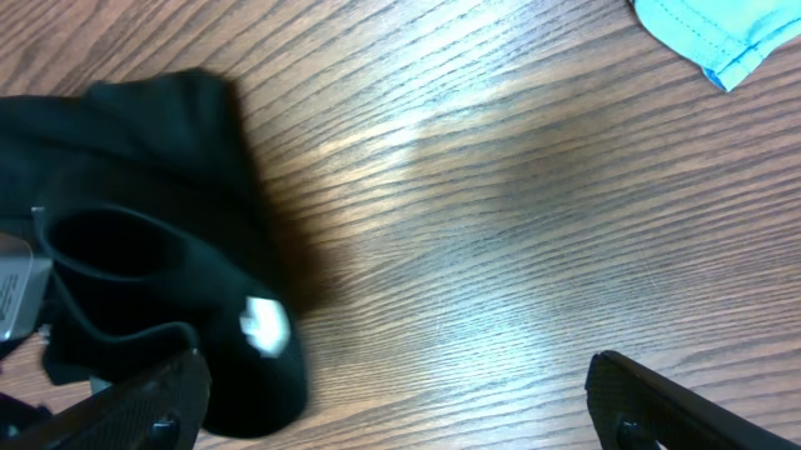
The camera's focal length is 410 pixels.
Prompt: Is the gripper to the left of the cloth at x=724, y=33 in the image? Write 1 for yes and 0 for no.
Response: 1

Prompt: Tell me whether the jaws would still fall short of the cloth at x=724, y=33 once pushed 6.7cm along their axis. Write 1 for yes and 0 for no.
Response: 1

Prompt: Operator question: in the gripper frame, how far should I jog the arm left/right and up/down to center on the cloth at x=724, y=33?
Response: right by 12.6cm; up by 7.4cm

